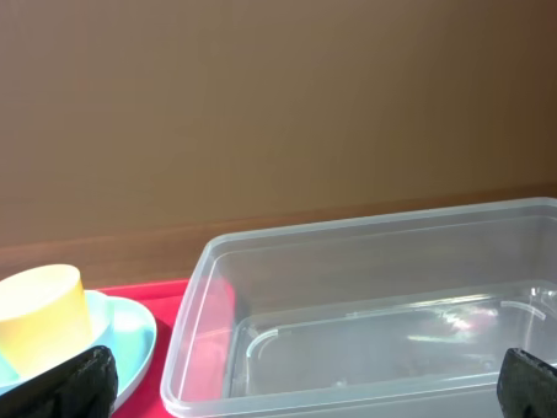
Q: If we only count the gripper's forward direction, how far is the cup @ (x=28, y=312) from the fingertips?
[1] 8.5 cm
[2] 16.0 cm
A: 2
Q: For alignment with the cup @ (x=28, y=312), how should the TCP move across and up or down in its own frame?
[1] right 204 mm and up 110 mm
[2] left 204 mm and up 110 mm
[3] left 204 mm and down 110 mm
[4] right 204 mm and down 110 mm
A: 3
